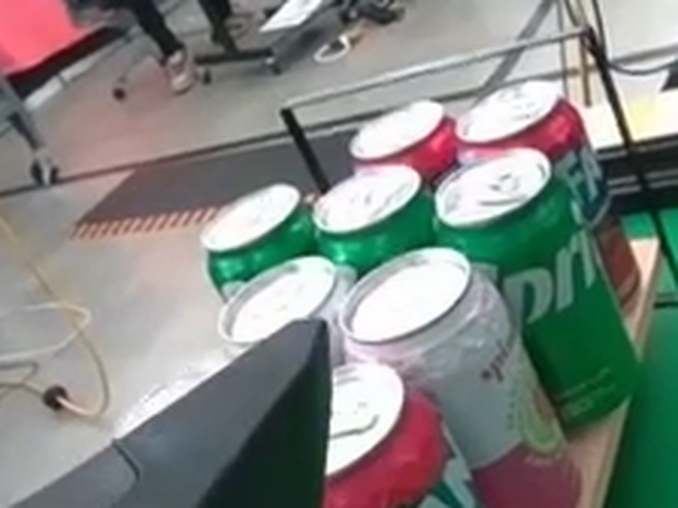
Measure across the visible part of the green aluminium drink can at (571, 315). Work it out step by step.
Real size ≈ 13.0 cm
Edge pixels: (472, 164), (626, 399)
Size in the image = √((626 - 472)² + (399 - 164)²) = 281 px
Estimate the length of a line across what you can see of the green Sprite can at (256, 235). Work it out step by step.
Real size ≈ 5.7 cm
Edge pixels: (206, 263), (307, 209)
Size in the image = √((307 - 206)² + (263 - 209)²) = 115 px
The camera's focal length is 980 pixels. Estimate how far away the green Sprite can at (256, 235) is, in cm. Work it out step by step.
Distance from the camera = focal length × real size / size in the image = 980 × 5.7 / 115 = 48.6 cm
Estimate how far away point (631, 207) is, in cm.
67.5
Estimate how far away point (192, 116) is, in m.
4.204
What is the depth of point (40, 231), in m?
3.785
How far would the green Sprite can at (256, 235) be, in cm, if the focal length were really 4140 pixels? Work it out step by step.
Distance from the camera = focal length × real size / size in the image = 4140 × 5.7 / 115 = 205.2 cm
